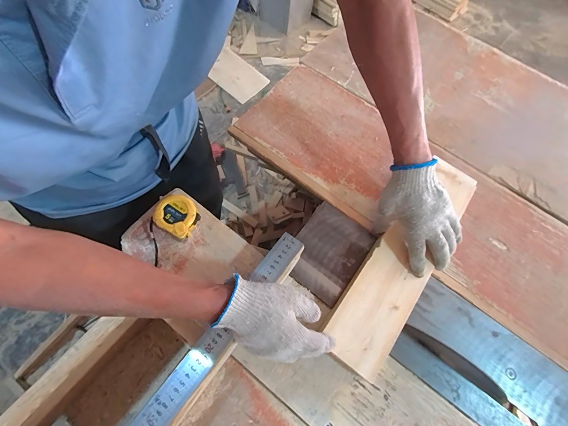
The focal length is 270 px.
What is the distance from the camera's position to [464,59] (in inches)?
26.13

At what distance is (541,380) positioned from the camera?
407 millimetres

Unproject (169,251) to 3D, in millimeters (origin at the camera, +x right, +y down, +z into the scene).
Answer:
(-194, 65, 454)

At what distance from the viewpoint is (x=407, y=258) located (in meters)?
0.435

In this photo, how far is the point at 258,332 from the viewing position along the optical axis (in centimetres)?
32.1

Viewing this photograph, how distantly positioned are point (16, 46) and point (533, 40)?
8.384ft

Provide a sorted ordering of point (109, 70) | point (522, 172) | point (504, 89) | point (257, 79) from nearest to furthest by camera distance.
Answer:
point (109, 70)
point (522, 172)
point (504, 89)
point (257, 79)

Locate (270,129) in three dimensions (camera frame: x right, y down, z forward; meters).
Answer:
(-0.028, -0.170, 0.549)

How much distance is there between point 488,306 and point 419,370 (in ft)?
0.536

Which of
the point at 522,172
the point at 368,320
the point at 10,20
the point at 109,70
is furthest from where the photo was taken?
the point at 522,172

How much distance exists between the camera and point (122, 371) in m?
0.503

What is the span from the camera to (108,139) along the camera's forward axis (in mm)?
285

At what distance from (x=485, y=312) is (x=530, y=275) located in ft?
0.386

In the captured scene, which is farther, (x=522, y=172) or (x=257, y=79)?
(x=257, y=79)

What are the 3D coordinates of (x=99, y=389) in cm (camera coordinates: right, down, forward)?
(-33.5, 32.0, 48.9)

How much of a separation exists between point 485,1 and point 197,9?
2.503 m

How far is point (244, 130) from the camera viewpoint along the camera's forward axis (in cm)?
54.0

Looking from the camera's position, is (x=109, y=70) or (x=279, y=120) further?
(x=279, y=120)

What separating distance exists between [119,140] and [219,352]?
29.2cm

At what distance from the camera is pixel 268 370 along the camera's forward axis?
1.300 ft

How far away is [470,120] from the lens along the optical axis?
0.594 metres

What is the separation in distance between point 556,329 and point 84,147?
715mm

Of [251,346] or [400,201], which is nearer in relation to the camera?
[251,346]
